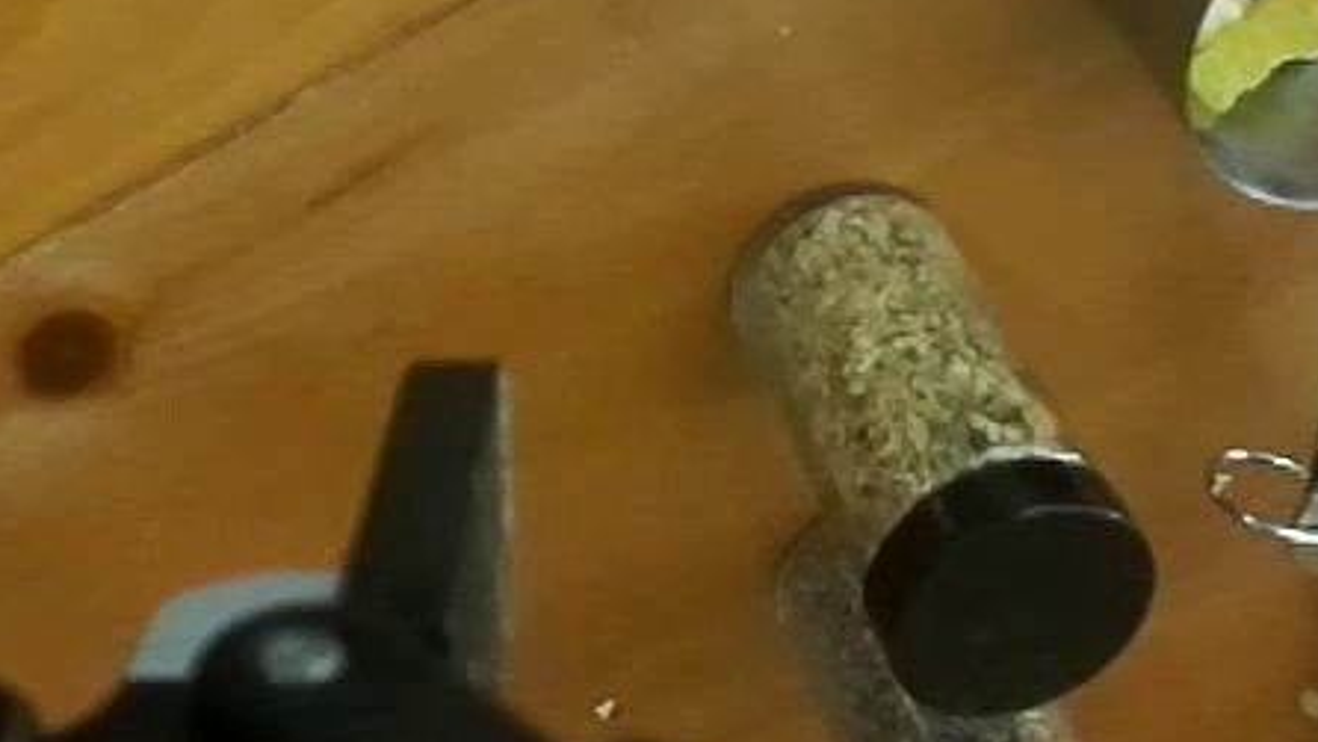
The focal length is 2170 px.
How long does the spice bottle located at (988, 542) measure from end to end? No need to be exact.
0.10 meters
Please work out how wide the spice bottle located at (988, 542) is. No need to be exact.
0.04 meters
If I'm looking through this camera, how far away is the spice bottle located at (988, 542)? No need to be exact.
0.33 meters
